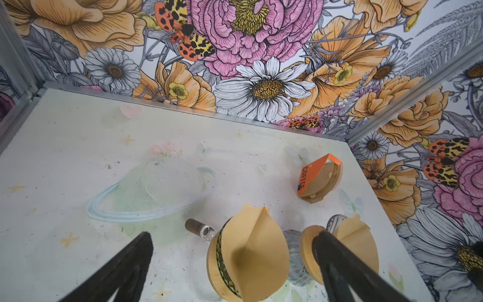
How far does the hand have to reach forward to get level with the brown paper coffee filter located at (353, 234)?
Around 15.7 cm forward.
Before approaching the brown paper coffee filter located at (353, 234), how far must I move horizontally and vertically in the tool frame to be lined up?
It's 23.1 cm to the right and 20.3 cm down in the gripper's frame.
